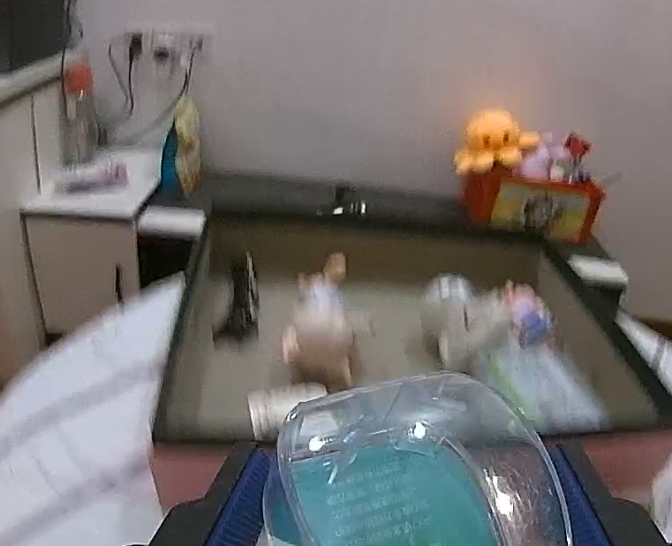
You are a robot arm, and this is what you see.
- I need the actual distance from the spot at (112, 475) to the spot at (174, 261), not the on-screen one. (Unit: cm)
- 102.3 centimeters.
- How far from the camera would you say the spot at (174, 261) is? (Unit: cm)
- 123.1 centimeters.
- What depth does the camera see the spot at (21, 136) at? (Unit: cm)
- 107.9 centimeters.
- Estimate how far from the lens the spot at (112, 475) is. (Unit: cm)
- 25.0 centimeters.
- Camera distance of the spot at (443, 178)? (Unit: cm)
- 150.0 centimeters.
